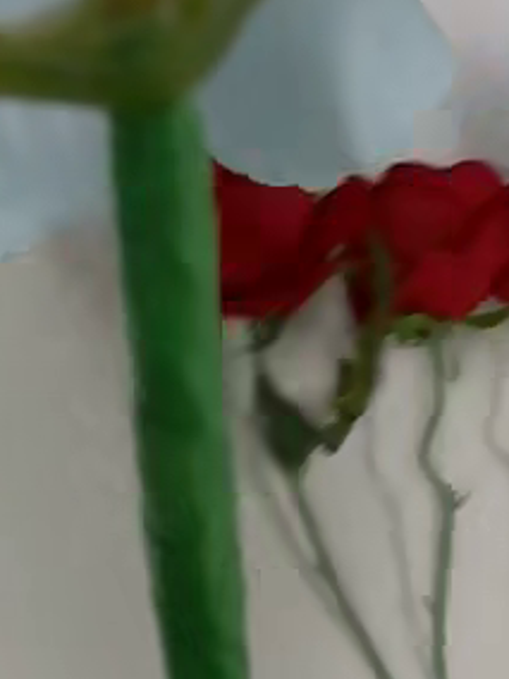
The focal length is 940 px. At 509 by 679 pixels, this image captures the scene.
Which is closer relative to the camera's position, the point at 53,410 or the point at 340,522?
the point at 53,410

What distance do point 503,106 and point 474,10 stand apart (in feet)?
0.140

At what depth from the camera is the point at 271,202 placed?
33.8 cm

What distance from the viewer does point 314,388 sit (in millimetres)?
417

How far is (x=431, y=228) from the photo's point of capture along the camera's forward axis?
1.212ft

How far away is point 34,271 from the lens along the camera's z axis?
36.4 centimetres

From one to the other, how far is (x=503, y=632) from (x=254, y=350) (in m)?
0.207

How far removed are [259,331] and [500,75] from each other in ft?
0.544

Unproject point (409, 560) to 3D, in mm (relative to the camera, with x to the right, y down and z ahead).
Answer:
(75, 107, 442)

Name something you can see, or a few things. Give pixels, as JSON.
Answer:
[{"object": "blue flower", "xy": [46, 37]}]

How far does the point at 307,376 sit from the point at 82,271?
0.353 ft

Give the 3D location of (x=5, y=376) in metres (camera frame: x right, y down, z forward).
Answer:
(-0.095, 0.015, 0.361)

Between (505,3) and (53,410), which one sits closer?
(53,410)

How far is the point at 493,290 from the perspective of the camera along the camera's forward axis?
0.405 metres

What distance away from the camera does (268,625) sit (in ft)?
1.354

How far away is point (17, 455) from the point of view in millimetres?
364

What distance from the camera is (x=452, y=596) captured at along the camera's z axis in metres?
0.455
